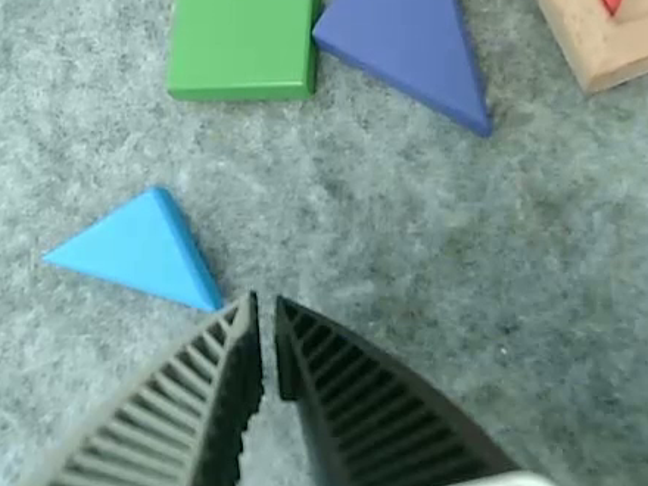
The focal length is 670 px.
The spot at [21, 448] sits 16 centimeters from the camera.
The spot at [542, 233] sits 14 centimeters from the camera.
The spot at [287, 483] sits 15 centimeters from the camera.
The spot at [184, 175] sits 16 centimeters from the camera.
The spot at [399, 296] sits 15 centimeters from the camera.
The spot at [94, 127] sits 17 centimeters from the camera.
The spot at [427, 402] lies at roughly 10 centimeters from the camera.
